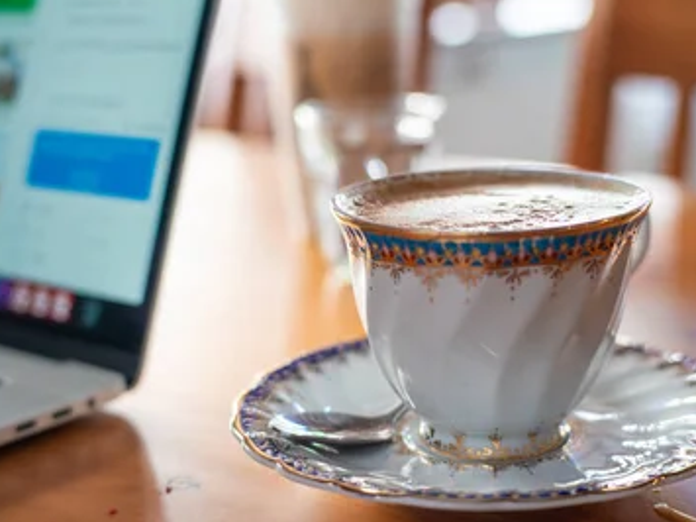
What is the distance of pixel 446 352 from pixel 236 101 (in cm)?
116

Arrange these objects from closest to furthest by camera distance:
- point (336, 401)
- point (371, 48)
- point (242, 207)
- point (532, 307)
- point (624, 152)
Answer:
point (532, 307) < point (336, 401) < point (371, 48) < point (242, 207) < point (624, 152)

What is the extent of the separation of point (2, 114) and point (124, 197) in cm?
12

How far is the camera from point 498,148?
267cm

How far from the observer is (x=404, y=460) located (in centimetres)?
43

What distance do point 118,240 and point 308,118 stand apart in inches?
10.1

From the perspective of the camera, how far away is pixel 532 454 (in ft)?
1.39

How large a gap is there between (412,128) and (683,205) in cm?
29

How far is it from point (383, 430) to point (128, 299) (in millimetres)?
166

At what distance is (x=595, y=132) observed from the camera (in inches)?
44.8

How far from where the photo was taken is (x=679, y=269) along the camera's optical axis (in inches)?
30.6

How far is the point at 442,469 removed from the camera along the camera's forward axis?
0.42 metres

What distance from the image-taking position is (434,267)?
0.39 metres

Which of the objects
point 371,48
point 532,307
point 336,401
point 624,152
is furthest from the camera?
point 624,152

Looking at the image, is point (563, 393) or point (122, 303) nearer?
point (563, 393)

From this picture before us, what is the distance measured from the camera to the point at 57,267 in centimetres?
59

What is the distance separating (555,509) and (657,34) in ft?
2.53

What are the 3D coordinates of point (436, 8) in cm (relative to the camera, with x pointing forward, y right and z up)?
(129, 10, 28)

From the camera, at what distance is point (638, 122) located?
101 inches

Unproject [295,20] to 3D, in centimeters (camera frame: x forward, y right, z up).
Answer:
(81, -4, 17)

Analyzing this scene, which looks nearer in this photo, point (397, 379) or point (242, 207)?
point (397, 379)

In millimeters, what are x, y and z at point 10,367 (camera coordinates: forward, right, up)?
(557, -161, -51)

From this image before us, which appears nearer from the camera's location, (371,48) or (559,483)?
(559,483)
